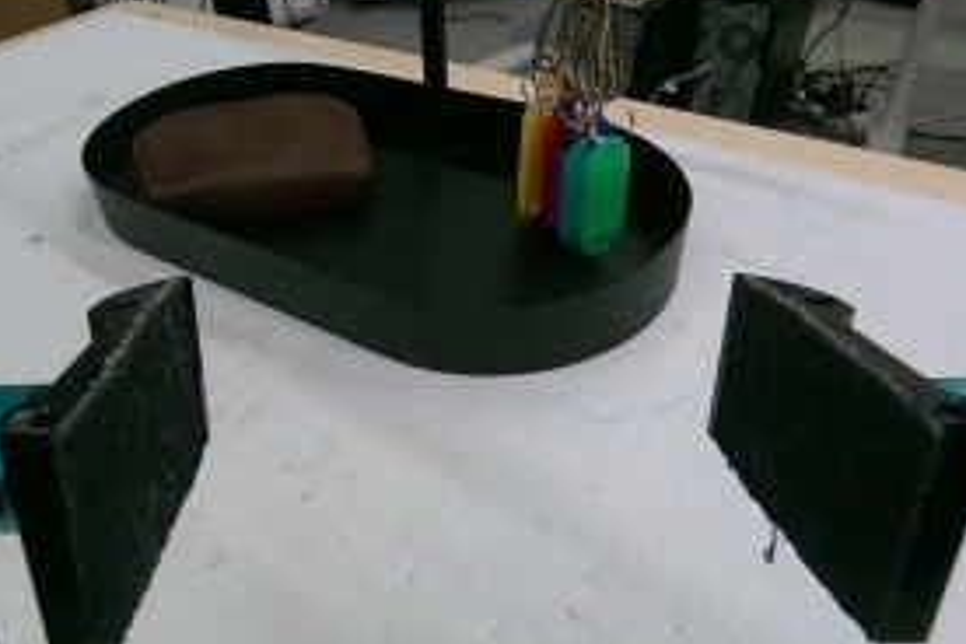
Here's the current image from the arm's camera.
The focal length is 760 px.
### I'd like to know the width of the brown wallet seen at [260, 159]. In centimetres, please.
10.1 cm

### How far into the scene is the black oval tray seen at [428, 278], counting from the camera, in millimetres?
310 mm

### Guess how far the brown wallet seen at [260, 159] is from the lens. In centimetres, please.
34.0 cm

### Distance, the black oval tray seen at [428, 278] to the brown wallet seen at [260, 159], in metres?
0.098 m

